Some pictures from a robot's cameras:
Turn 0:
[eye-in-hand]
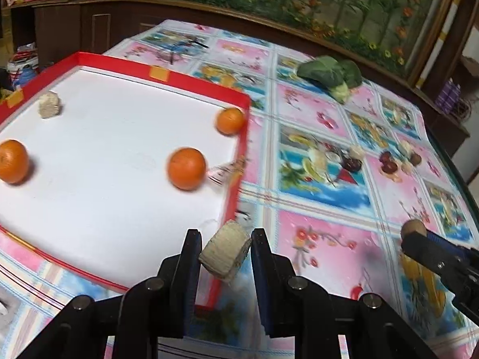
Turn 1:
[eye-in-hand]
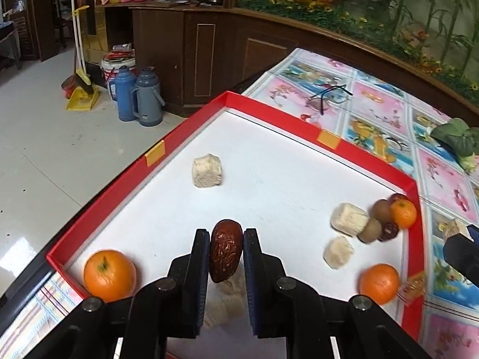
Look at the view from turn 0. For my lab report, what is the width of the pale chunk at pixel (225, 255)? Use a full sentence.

The true width of the pale chunk at pixel (225, 255) is 0.7 inches.

